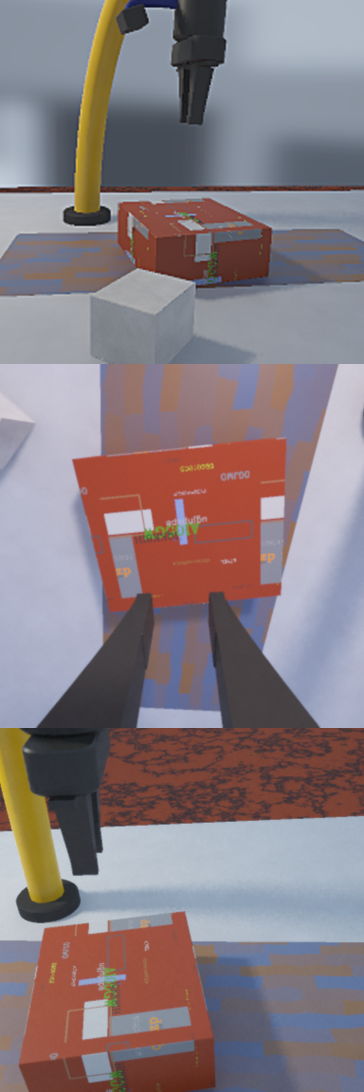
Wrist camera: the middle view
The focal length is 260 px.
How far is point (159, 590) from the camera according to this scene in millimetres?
281

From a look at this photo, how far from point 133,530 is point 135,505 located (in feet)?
0.081

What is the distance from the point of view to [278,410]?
0.915 ft

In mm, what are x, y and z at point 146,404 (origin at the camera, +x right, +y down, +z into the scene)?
(-37, -150, 278)

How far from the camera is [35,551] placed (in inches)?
13.37

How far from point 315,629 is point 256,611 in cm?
9.9

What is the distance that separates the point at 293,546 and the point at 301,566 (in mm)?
33

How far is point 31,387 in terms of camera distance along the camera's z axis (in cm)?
27.4

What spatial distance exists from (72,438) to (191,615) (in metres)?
0.269

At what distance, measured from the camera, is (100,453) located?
296 millimetres

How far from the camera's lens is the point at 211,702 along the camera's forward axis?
1.435ft

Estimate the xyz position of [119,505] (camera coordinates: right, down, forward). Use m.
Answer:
(-0.058, -0.038, 0.249)

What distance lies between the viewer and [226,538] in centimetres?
26.0

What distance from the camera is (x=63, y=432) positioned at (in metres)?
0.289

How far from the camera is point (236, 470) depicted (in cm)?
23.6

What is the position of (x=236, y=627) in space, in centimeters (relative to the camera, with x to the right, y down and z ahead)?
(2.3, 3.3, 10.7)
